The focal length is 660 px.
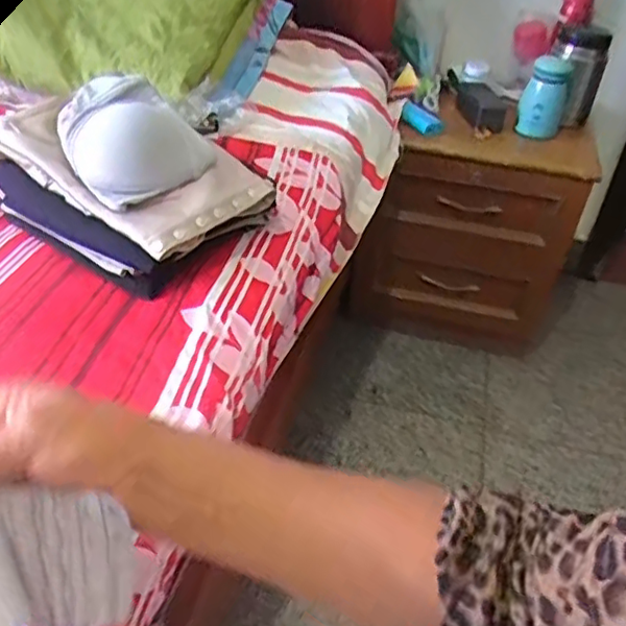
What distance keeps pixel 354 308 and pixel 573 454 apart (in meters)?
0.50

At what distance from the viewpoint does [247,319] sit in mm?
708

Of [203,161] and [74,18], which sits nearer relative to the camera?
[203,161]

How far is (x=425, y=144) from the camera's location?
1.19m

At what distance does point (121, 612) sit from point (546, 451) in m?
1.03

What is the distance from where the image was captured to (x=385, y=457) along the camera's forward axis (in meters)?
1.18

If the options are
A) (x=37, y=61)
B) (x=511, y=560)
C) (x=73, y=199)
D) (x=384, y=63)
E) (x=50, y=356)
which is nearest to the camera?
(x=511, y=560)

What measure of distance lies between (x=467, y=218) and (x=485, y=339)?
0.34 meters

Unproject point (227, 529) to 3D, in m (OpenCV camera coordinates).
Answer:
(-0.045, 0.115, 0.348)

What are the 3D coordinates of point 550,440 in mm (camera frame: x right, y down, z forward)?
(445, 239, 1231)

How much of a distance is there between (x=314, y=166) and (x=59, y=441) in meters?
0.71

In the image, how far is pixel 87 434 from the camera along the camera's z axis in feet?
1.06

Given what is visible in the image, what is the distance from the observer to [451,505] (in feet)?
1.19

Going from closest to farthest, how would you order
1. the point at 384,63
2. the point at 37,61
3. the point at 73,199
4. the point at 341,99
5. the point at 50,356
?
the point at 50,356 < the point at 73,199 < the point at 37,61 < the point at 341,99 < the point at 384,63

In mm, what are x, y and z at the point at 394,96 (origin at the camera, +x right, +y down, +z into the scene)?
(163, -430, 1304)

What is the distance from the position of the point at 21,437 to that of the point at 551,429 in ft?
3.67

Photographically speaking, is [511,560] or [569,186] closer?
[511,560]

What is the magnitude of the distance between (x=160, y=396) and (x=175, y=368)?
3.8 cm

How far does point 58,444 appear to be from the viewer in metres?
0.32

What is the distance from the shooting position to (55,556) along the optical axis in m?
0.32

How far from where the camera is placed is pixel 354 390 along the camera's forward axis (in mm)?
1301

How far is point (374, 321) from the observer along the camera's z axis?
1401 mm

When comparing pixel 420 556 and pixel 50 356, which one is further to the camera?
pixel 50 356
